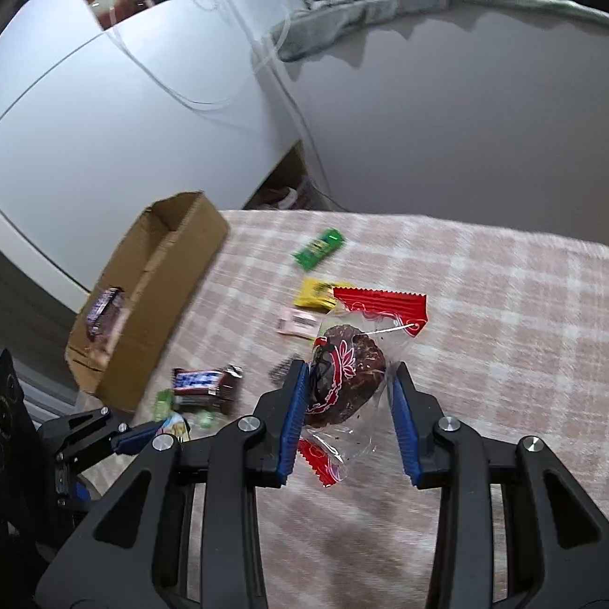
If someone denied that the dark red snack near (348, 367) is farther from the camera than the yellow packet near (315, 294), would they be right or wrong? Right.
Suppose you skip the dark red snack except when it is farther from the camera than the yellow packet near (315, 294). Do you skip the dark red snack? Yes.
